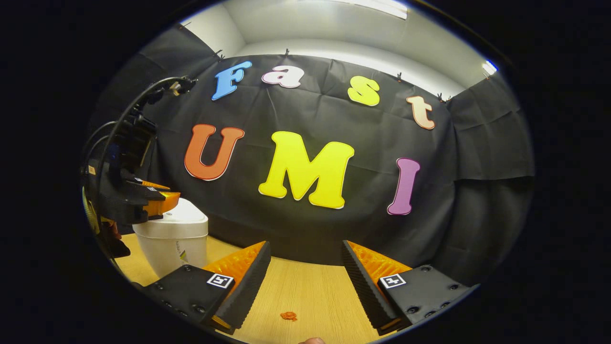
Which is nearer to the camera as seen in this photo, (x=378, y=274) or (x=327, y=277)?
(x=378, y=274)

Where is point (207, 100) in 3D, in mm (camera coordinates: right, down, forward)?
(-620, -534, 678)

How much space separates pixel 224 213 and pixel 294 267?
1.448ft

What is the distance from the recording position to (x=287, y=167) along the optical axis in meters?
0.662

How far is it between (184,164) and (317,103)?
830 millimetres

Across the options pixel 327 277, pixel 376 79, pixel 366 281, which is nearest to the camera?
pixel 366 281

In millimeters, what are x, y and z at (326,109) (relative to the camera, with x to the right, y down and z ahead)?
(102, -403, 734)

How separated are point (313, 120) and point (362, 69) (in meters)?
0.813

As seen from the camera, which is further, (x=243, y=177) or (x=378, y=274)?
(x=243, y=177)

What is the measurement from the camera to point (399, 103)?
0.799m

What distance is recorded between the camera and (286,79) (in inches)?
29.33

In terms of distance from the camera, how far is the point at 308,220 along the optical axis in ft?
2.095

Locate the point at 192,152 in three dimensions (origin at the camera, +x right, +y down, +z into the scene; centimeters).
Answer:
(-62.7, -14.6, 64.4)

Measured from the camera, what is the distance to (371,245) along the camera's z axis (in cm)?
64.6

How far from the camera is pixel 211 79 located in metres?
0.677

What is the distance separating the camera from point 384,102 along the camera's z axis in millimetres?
801

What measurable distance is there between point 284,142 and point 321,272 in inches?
28.54

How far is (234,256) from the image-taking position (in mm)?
105

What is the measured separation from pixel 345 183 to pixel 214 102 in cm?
90.8

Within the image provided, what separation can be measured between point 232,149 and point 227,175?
14.4 cm

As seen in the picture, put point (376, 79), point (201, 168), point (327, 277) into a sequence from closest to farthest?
1. point (327, 277)
2. point (201, 168)
3. point (376, 79)

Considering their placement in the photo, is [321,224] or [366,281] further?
[321,224]

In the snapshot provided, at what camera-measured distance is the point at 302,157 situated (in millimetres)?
670
